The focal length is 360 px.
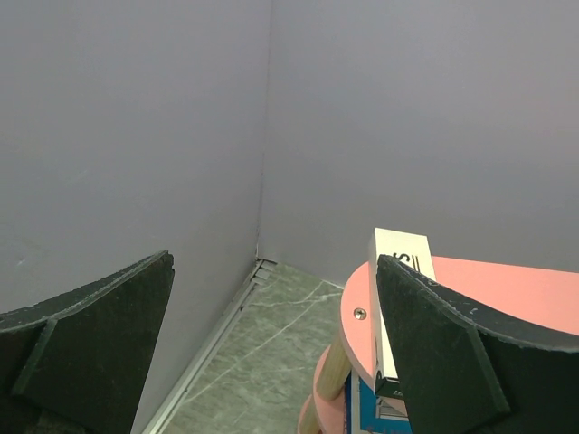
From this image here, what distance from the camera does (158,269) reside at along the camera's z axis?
133 millimetres

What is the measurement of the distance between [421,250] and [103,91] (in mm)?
329

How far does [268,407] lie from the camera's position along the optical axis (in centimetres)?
60.4

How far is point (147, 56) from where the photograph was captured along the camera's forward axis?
0.327 metres

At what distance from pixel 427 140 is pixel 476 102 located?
0.083 meters

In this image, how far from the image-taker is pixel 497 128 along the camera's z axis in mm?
492

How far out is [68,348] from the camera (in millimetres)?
79

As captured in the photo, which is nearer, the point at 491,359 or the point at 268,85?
the point at 491,359

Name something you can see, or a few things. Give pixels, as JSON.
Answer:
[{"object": "top box", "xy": [398, 255]}]

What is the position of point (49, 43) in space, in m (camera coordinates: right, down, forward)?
(-0.165, -0.121, 0.241)

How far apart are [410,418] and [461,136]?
49.8 cm

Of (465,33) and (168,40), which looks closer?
(168,40)

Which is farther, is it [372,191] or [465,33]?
[372,191]

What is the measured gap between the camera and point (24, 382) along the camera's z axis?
67 mm

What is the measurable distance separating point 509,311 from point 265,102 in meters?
0.462

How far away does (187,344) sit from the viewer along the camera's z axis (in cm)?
63.2

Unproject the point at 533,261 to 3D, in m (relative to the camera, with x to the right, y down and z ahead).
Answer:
(0.415, 0.072, 0.594)

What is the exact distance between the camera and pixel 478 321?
3.10 inches
